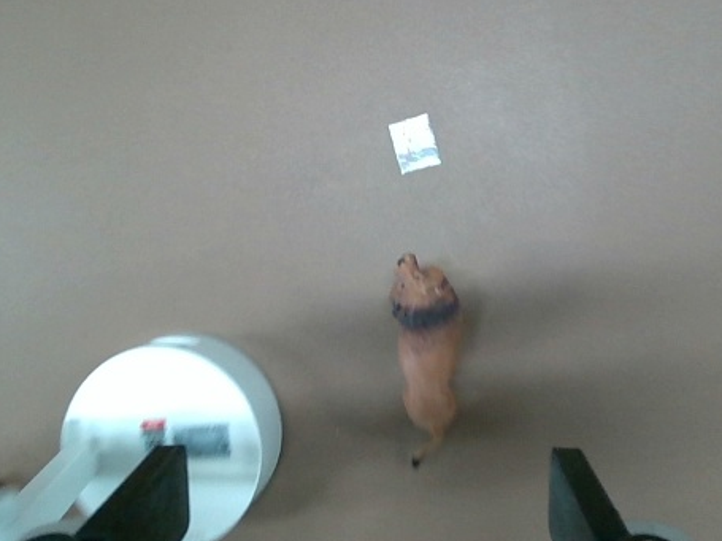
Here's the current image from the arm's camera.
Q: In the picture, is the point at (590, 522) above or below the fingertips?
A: below
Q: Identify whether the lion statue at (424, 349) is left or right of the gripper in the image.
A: right
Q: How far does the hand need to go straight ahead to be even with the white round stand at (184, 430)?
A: 17.5 centimetres
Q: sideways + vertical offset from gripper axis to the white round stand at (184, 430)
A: 11.7 centimetres to the left / 6.7 centimetres down
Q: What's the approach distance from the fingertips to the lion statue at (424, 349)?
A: 14.2 centimetres
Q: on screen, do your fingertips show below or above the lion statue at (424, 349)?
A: below
